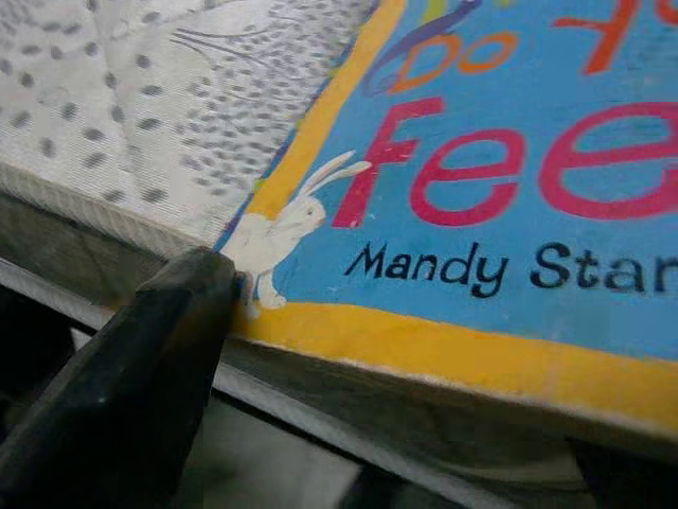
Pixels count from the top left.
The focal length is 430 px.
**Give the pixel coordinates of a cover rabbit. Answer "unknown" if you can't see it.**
285,227

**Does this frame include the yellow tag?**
no

